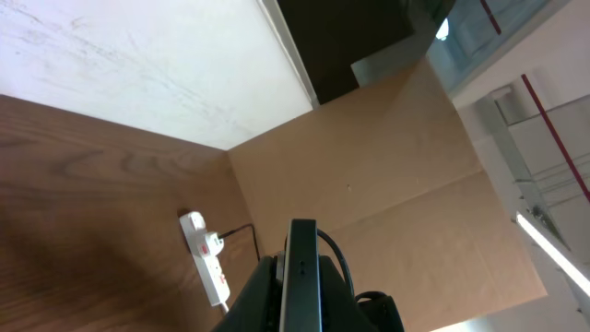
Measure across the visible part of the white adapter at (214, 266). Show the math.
Real span ≈ 20.6 cm
Edge pixels: (193, 212), (227, 299)
Apparent span = √((227 - 193)² + (299 - 212)²) = 93 px
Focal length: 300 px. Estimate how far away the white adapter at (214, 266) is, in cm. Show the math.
Depth = focal length · real span / apparent span = 300 · 20.6 / 93 = 66.5 cm
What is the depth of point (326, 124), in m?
1.029
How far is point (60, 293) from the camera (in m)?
0.360
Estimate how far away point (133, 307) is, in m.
0.450
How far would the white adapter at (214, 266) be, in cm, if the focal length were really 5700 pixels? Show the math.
Depth = focal length · real span / apparent span = 5700 · 20.6 / 93 = 1262.6 cm
